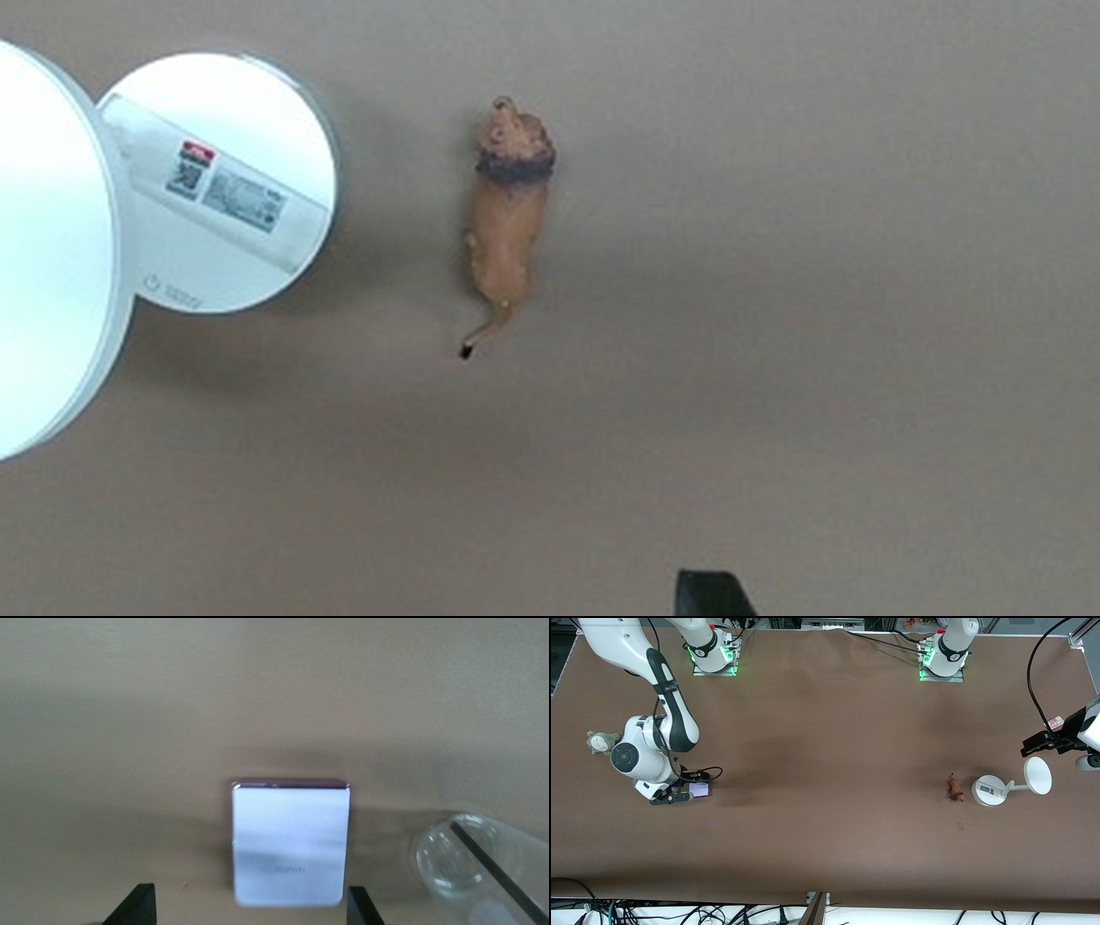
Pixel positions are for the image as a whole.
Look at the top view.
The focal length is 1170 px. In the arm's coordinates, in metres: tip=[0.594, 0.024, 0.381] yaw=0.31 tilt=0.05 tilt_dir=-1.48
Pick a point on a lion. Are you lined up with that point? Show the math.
Lion: at (506, 227)
Going straight down, the gripper lands at: (397, 173)
Gap right in the picture ≈ 0.048 m
Gap up in the picture ≈ -0.015 m
Picture right, in the arm's axes = (cos(yaw), sin(yaw)) = (cos(0.31), sin(0.31)) = (0.952, 0.305)
Picture up, in the arm's axes = (-sin(yaw), cos(yaw)) = (-0.305, 0.952)
Move = gap right × picture right + gap up × picture up = 0.048 × (0.952, 0.305) + (-0.015) × (-0.305, 0.952) = (0.050, 0.000) m
Target = tip + move = (0.594, 0.024) + (0.050, 0.000) = (0.644, 0.024) m
Length of the move = √(0.050² + 0.000²) = 0.050 m
Lined up (within 0.02 m)? 0.050 ≥ 0.02, so no
